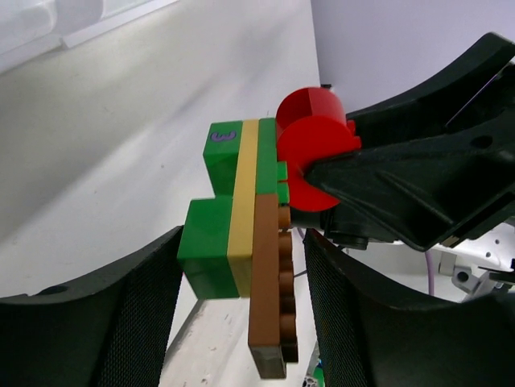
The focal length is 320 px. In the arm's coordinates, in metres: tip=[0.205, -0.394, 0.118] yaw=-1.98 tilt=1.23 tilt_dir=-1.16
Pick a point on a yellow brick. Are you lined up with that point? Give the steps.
Yellow brick: at (242, 217)
Going straight down, the gripper lands at: (95, 212)
Offset right in the image ≈ -0.022 m, ignoring height (the point only appears right of the landing spot because of the viewpoint)
Offset up in the image ≈ 0.012 m
Image right, in the arm's axes = (cos(yaw), sin(yaw)) = (cos(-1.98), sin(-1.98)) = (-0.398, -0.917)
Image up, in the arm's axes = (-sin(yaw), cos(yaw)) = (0.917, -0.398)
Move = offset right × image right + offset up × image up = -0.022 × (-0.398, -0.917) + 0.012 × (0.917, -0.398) = (0.020, 0.015) m
Goal = tip + move = (0.205, -0.394) + (0.020, 0.015) = (0.225, -0.379) m
Distance to move = √(0.020² + 0.015²) = 0.025 m
Lined up (within 0.02 m)? 0.025 ≥ 0.02, so no
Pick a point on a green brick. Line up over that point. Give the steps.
Green brick: at (203, 249)
Going straight down, the gripper lands at: (95, 212)
Offset right in the image ≈ -0.036 m, ignoring height (the point only appears right of the landing spot because of the viewpoint)
Offset up in the image ≈ 0.002 m
Image right, in the arm's axes = (cos(yaw), sin(yaw)) = (cos(-1.98), sin(-1.98)) = (-0.398, -0.917)
Image up, in the arm's axes = (-sin(yaw), cos(yaw)) = (0.917, -0.398)
Move = offset right × image right + offset up × image up = -0.036 × (-0.398, -0.917) + 0.002 × (0.917, -0.398) = (0.016, 0.032) m
Goal = tip + move = (0.205, -0.394) + (0.016, 0.032) = (0.221, -0.362) m
Distance to move = √(0.016² + 0.032²) = 0.036 m
Lined up already (within 0.02 m)? 0.036 ≥ 0.02, so no
